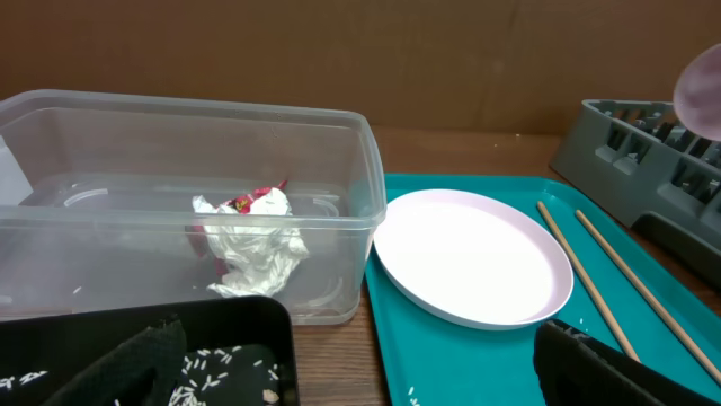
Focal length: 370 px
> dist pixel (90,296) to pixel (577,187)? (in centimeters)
57.5 cm
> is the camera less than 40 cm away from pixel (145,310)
Yes
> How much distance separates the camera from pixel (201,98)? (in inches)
22.6 in
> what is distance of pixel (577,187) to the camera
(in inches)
20.7 in
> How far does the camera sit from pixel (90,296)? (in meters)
0.246 m
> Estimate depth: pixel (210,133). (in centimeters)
36.6 cm
